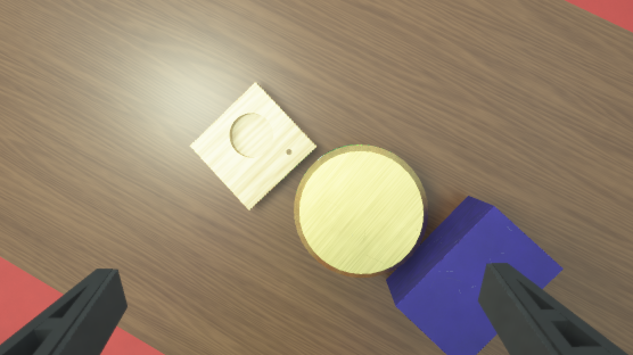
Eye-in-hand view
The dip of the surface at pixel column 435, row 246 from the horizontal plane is 90 degrees.
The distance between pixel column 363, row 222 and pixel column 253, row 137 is 99 mm.
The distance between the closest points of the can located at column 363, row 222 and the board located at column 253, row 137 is 7 mm.
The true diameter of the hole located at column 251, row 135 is 32 mm.
